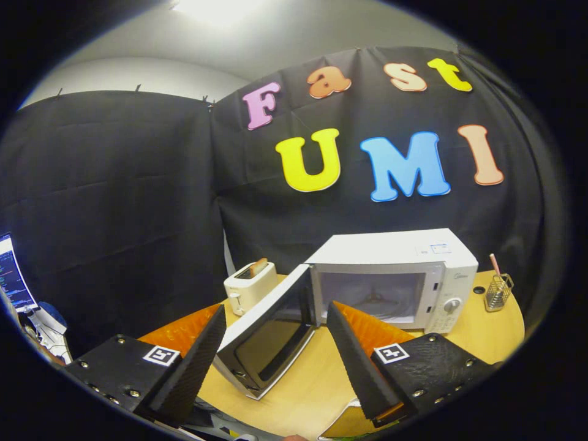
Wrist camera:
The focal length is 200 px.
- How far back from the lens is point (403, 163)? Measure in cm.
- approximately 67.6 cm
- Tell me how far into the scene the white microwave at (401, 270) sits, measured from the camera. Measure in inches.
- approximately 13.9 in
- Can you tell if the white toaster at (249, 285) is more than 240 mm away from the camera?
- yep
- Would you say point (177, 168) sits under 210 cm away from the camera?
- yep
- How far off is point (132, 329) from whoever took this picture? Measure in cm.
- approximately 57.6 cm
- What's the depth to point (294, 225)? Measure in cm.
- approximately 95.3 cm
